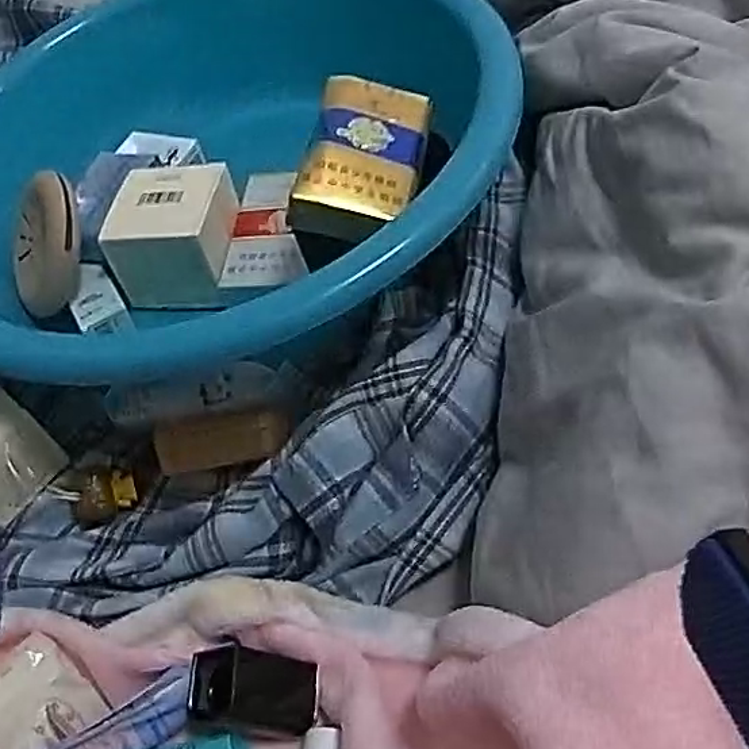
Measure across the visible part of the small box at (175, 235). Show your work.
Real size ≈ 6.9 cm
Endpoints: (100, 235), (230, 235)
Size in the image = 230 - 100 = 130 px
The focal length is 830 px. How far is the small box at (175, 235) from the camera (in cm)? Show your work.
Distance = focal length × real size / size in the image = 830 × 6.9 / 130 = 44.1 cm
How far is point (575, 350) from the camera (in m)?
0.30
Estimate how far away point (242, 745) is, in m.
0.29
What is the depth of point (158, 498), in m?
0.39
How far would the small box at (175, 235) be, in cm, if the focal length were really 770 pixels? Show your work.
Distance = focal length × real size / size in the image = 770 × 6.9 / 130 = 40.9 cm
